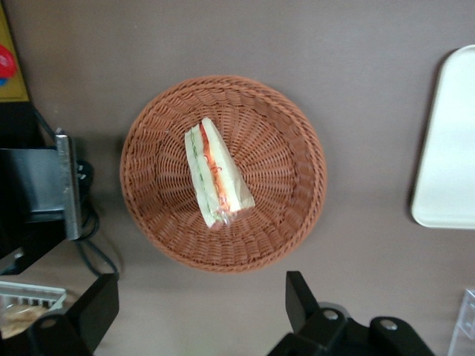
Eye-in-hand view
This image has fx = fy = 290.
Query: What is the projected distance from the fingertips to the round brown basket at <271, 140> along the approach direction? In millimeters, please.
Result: About 276 mm
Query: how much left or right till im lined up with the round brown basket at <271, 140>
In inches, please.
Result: Right 2.4 in
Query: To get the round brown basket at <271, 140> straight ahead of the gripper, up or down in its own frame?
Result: Up
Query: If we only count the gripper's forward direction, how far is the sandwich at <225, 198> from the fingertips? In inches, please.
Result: About 7.2 in
